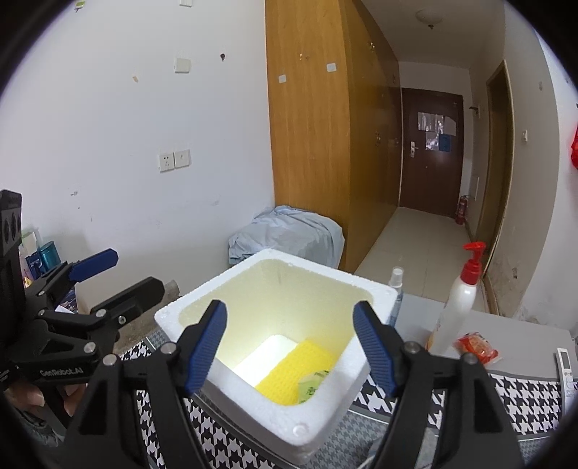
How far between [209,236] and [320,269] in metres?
1.110

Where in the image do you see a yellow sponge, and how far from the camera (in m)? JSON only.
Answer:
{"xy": [289, 375], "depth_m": 0.242}

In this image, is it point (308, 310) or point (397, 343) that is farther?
point (308, 310)

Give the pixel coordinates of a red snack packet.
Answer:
[477, 348]

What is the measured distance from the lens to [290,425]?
0.315 feet

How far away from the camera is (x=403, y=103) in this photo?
102.99 inches

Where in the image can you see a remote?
[567, 371]

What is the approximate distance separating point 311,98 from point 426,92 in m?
2.709

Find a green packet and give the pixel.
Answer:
[311,388]

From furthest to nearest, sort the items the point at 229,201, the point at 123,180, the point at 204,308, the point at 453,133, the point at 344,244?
the point at 453,133 → the point at 344,244 → the point at 229,201 → the point at 123,180 → the point at 204,308

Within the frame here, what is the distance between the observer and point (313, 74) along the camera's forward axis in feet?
3.485

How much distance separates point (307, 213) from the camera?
1470 millimetres

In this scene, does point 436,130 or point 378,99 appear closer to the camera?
point 378,99

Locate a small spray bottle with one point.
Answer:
(397, 285)

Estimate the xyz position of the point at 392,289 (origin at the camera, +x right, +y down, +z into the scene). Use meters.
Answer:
(0.104, 0.045, 0.203)

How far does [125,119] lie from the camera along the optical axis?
0.646 meters

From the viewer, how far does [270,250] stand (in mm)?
292

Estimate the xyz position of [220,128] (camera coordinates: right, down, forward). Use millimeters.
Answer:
(-389, -669, 1092)

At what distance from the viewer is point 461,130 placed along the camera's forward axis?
87.87 inches

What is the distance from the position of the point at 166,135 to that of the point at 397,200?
3360 millimetres

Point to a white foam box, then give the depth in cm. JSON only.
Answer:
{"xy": [275, 415], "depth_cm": 10.2}

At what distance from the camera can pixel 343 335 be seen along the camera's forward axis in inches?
9.74

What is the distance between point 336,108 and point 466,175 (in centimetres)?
283.8
